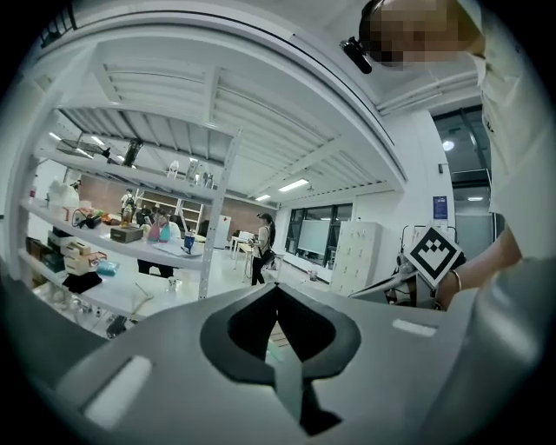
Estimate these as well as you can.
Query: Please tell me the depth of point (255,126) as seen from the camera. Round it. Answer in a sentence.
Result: That's 6 ft.
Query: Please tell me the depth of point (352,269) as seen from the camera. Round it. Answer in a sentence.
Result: That's 9 ft.
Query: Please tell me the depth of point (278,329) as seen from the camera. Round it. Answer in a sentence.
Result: That's 4 ft.
